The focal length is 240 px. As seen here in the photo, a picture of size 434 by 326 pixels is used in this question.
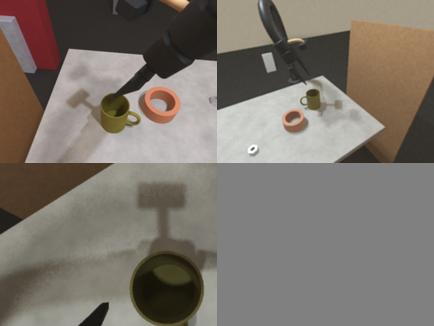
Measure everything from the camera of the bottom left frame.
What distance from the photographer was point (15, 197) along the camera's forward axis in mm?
797

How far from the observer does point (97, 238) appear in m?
0.38

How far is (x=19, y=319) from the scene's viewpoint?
0.38 m

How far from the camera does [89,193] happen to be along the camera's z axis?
15.56 inches

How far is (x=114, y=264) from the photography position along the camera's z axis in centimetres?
36.0
